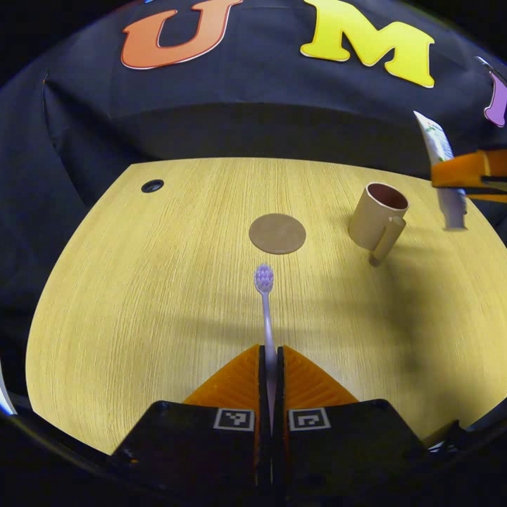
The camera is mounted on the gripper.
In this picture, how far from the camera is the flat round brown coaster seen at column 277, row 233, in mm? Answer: 354 mm
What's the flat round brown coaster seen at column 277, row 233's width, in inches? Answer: 3.6 in
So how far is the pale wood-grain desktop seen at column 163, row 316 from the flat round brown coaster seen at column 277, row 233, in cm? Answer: 21.9 cm
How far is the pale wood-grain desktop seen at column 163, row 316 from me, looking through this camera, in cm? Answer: 25.5 cm
